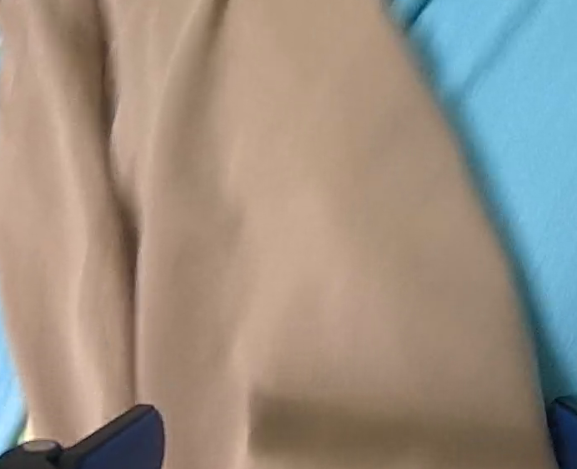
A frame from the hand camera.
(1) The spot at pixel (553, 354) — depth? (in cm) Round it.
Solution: 14 cm or so.
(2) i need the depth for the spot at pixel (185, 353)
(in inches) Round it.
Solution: Somewhere near 8 in.
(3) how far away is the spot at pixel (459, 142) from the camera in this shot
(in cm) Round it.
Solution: Roughly 17 cm from the viewpoint.
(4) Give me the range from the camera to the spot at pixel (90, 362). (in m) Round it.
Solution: Around 0.23 m.
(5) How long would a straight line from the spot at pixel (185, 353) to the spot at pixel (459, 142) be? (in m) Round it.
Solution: approx 0.11 m
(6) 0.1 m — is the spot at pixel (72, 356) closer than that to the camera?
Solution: no
